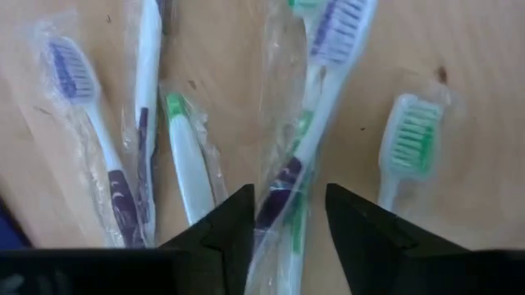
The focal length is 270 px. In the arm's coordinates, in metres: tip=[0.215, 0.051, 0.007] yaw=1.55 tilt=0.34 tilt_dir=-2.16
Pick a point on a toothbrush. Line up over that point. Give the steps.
Toothbrush: pixel (411, 138)
Going straight down, the gripper lands at: (289, 193)
Error right in the picture ≈ 0.045 m
Error up in the picture ≈ 0.024 m
Picture right, in the arm's axes = (cos(yaw), sin(yaw)) = (cos(1.55), sin(1.55)) = (0.021, 1.000)
Picture up, in the arm's axes = (-sin(yaw), cos(yaw)) = (-1.000, 0.021)
Move = error right * picture right + error up * picture up = 0.045 * (0.021, 1.000) + 0.024 * (-1.000, 0.021) = (-0.023, 0.046) m
Goal = tip + move = (0.215, 0.051) + (-0.023, 0.046) = (0.192, 0.097) m
Distance to move = sqrt((-0.023)^2 + 0.046^2) = 0.051 m
Lined up already (within 0.02 m)? 0.051 >= 0.02, so no
